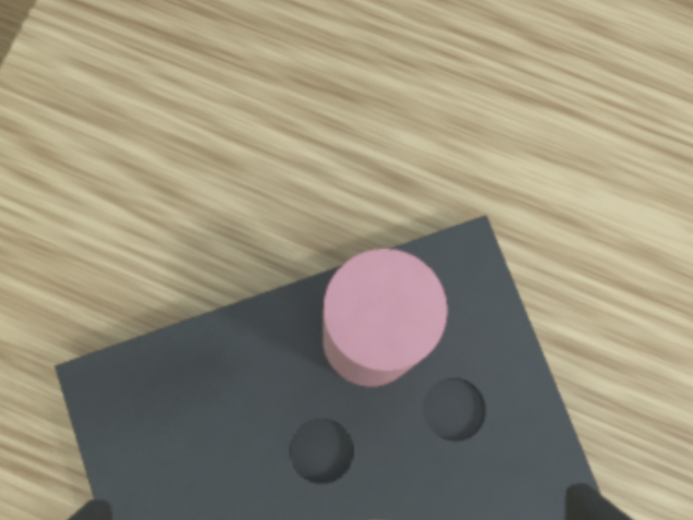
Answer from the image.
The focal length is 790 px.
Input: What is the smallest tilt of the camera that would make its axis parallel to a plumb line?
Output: Around 13°
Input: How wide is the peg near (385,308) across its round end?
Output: Around 2.9 cm
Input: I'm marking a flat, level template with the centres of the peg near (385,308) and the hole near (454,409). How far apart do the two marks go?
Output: Around 3.3 cm
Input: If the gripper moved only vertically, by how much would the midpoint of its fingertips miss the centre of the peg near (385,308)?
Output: Around 4.3 cm
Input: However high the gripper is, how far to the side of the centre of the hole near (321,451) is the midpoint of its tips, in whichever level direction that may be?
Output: Around 0.8 cm
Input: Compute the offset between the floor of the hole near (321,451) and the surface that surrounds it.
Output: Around 0.7 cm
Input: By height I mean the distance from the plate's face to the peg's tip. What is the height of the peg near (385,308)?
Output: Around 5.6 cm
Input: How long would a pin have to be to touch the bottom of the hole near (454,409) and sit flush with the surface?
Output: Around 0.5 cm
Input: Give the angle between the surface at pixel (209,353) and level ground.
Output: Around 0°
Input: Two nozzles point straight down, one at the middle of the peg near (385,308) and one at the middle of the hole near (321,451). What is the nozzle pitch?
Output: Around 3.7 cm
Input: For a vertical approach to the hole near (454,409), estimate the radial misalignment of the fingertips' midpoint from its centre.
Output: Around 4.3 cm
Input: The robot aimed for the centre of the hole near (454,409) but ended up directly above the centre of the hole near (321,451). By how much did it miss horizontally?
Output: Around 4.2 cm
